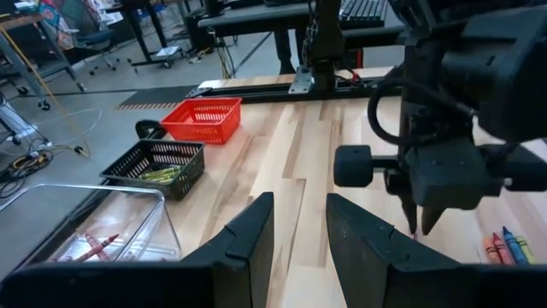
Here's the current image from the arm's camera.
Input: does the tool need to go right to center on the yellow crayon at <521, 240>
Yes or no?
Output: yes
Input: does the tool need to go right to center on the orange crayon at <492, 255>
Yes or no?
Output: yes
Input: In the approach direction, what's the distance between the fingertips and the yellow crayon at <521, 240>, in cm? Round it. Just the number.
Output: 16
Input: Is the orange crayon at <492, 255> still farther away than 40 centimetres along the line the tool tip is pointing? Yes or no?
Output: no
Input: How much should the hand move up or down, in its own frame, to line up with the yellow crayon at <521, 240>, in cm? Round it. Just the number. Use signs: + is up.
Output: -14
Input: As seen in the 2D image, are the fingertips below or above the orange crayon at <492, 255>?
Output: above
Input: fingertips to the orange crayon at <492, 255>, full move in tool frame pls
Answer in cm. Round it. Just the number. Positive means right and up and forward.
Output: [22, -15, 15]
